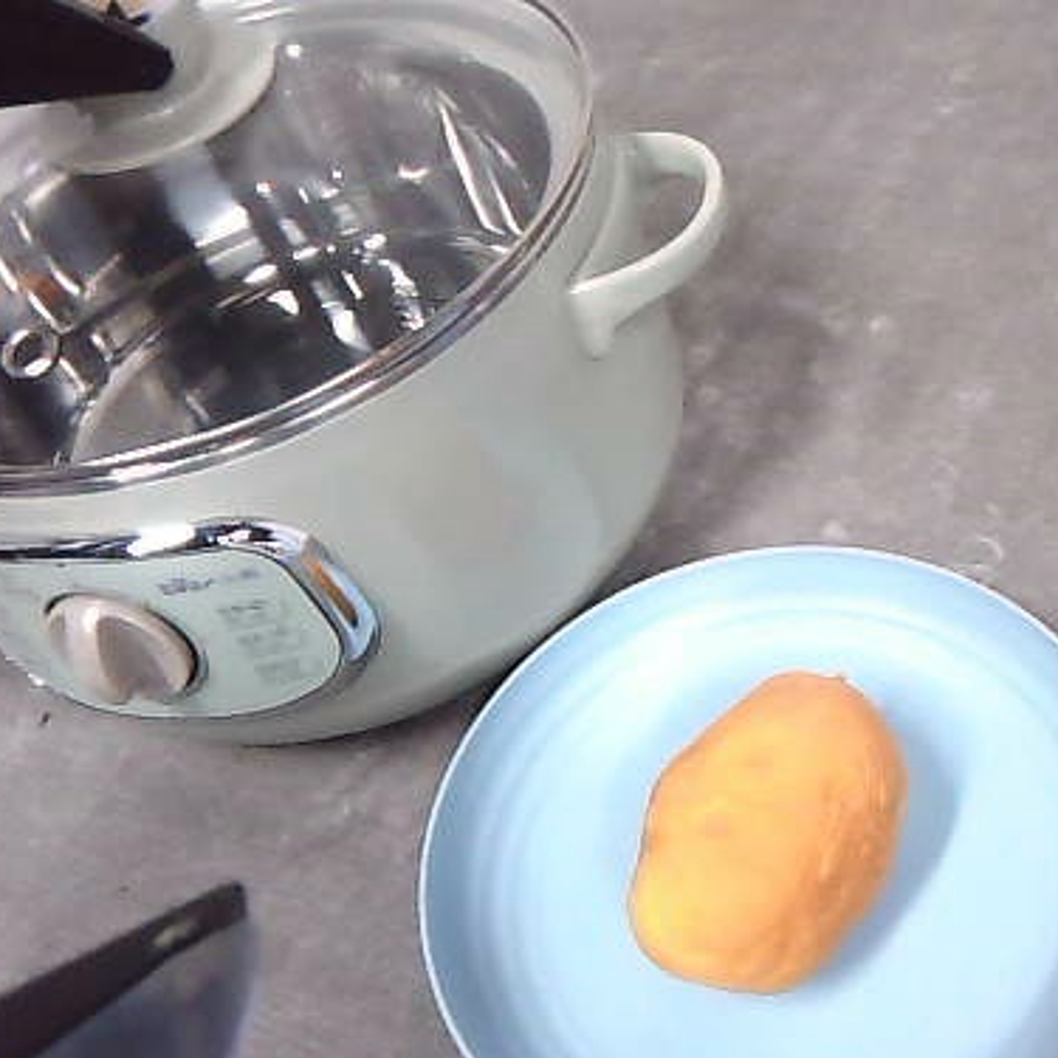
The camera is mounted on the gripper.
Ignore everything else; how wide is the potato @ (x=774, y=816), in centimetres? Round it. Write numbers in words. Six centimetres.
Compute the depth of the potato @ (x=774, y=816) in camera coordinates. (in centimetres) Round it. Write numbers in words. Thirty-one centimetres.
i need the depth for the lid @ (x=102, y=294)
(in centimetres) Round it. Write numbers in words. Forty-six centimetres.
